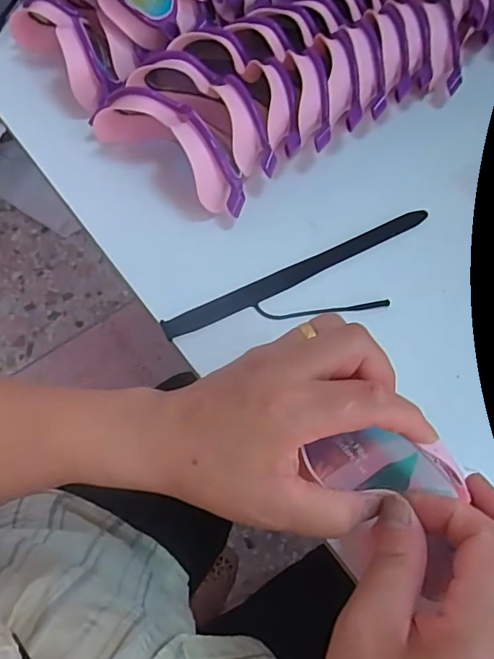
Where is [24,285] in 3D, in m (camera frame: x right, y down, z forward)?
(-0.534, -0.105, 1.237)

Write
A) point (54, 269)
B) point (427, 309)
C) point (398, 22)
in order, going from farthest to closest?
point (54, 269)
point (398, 22)
point (427, 309)

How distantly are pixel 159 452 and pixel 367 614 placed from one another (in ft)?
0.387

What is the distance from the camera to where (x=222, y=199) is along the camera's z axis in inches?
15.15

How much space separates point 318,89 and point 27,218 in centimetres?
112.0

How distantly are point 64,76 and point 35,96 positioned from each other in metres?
0.039

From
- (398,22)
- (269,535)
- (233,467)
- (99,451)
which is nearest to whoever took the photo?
(233,467)

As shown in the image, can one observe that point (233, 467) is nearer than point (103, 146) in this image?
Yes

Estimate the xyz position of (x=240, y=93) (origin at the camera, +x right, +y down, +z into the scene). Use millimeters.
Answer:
(-5, -176, 384)

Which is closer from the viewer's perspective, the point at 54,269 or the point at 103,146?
the point at 103,146

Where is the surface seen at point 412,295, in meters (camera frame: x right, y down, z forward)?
(0.114, -0.024, 0.355)

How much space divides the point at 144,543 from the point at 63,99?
0.406 metres

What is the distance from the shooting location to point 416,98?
0.438 metres

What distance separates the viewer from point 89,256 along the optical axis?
1.260m

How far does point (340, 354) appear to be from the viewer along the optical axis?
9.88 inches

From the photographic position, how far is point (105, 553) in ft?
1.336

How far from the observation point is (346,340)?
0.831 ft

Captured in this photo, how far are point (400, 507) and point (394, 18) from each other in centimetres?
37.1

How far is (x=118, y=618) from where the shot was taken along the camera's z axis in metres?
0.311

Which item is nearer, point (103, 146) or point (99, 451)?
point (99, 451)

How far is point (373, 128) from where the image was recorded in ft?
1.396

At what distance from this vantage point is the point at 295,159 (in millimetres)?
417

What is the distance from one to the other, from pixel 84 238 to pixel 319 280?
1036 millimetres
